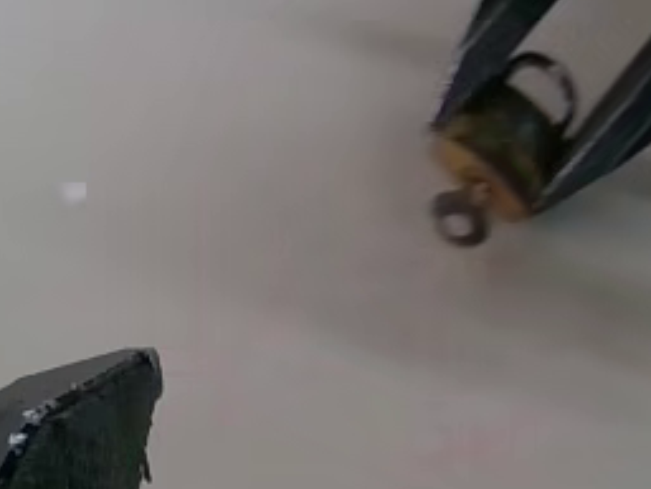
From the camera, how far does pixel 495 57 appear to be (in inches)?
7.63

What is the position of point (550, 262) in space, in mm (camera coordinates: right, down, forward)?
(42, 3, 186)

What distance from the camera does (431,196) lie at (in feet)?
0.644

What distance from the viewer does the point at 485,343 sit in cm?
17.5

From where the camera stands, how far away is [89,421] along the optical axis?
8.4cm

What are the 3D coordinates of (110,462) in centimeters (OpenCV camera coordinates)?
(-1.9, 1.9, 8.9)

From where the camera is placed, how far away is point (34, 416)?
78 millimetres

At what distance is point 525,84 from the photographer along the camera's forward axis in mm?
223

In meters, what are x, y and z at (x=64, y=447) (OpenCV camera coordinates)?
(-0.020, 0.016, 0.078)

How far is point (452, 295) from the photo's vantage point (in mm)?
181

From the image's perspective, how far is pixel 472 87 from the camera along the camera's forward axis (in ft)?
0.636

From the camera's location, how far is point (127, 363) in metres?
0.095
